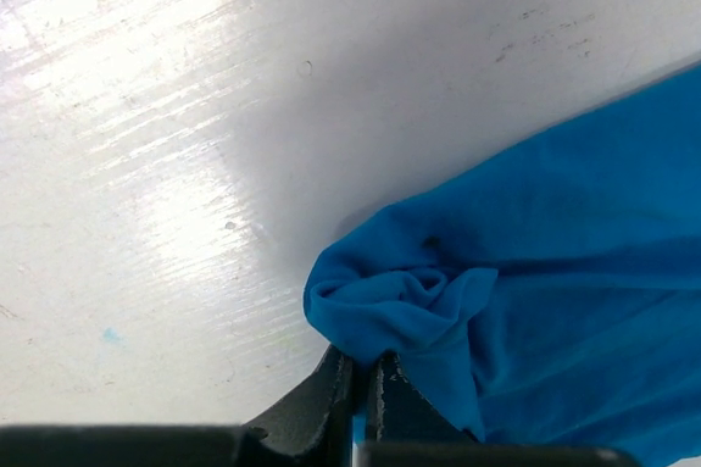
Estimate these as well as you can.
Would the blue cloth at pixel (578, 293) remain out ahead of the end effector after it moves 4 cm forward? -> no
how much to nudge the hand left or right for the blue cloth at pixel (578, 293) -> 7.3 cm to the right
